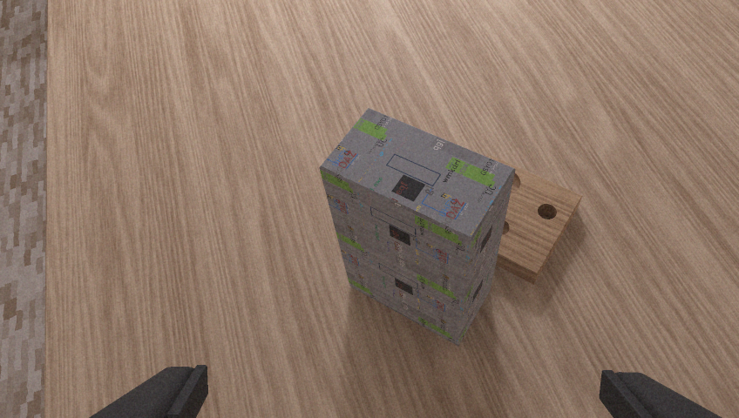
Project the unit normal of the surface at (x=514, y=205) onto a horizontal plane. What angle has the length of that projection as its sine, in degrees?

0

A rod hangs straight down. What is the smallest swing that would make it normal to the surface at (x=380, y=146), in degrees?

0

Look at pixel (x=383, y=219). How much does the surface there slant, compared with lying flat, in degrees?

90

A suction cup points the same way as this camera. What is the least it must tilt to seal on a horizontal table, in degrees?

34

